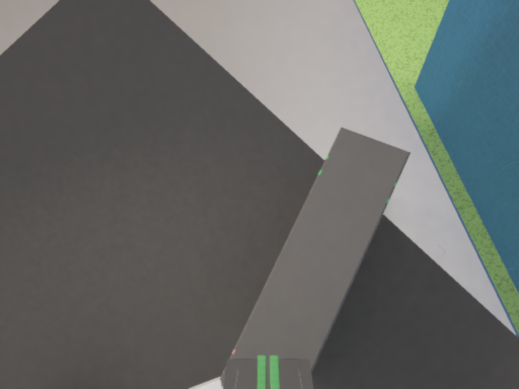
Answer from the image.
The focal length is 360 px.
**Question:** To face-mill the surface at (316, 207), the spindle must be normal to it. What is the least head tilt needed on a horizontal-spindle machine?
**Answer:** 90 degrees.

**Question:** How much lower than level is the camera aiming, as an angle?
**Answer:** 72 degrees.

